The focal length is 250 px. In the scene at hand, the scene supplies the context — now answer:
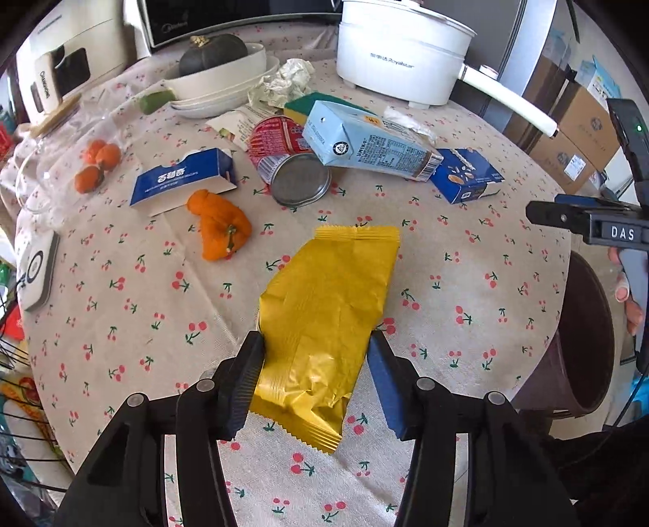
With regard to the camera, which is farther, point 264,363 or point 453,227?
point 453,227

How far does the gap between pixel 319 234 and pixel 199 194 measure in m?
0.102

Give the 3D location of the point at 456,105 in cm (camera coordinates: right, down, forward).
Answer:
(28.6, -34.3, 36.2)

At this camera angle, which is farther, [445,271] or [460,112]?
[460,112]

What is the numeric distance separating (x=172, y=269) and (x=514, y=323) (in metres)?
0.277

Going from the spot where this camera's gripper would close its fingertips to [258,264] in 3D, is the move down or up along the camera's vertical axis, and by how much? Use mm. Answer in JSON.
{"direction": "up", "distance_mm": 41}

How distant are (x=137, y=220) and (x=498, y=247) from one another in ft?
1.115

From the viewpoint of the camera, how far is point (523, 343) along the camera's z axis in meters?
0.145

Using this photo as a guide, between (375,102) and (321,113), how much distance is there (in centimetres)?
23.1

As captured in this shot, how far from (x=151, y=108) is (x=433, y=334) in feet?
1.282

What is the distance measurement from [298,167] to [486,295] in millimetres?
179

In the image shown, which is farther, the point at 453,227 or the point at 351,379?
the point at 453,227

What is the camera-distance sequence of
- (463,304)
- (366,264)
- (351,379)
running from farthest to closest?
(463,304), (366,264), (351,379)

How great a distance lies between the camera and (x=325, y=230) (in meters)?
0.153

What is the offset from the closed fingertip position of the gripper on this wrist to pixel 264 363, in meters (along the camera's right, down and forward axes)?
(-0.024, 0.008, -0.021)

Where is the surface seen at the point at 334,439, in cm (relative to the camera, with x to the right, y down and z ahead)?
(0.8, 7.5, 9.5)

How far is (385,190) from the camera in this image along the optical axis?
0.209 m

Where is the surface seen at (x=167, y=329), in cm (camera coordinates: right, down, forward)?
(-10.4, 3.9, 14.8)

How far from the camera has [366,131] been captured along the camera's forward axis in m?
0.147

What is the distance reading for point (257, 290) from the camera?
0.167m

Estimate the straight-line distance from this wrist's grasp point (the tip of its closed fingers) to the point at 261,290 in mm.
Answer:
57

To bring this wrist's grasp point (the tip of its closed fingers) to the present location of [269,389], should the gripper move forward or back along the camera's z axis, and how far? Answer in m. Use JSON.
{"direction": "back", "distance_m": 0.025}

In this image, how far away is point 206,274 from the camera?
168 mm

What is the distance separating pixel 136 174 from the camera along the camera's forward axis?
21.6 centimetres

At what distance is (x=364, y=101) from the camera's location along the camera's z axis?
11.90 inches

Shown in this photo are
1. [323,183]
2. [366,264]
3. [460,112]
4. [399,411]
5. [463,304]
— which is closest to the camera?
[399,411]

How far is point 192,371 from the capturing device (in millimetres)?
138
